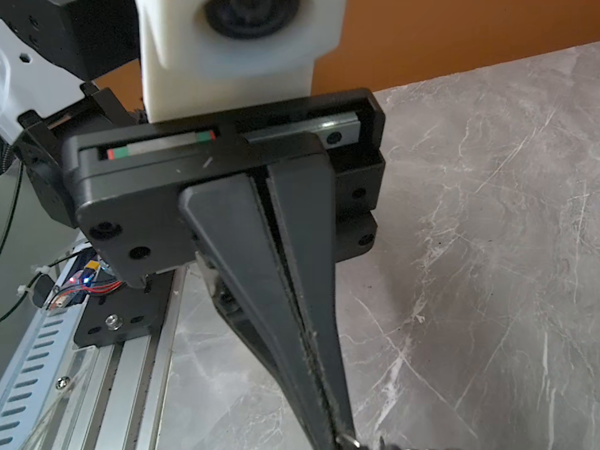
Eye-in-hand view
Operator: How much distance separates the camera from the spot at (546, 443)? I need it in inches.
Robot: Maybe 9.0in.
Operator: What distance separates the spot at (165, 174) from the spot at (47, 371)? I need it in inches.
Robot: approx 12.6in
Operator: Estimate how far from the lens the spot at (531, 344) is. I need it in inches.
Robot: Roughly 10.8in from the viewpoint.
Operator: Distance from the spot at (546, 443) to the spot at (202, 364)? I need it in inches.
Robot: About 9.7in, straight-line.
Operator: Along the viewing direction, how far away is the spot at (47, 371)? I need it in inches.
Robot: About 14.9in.
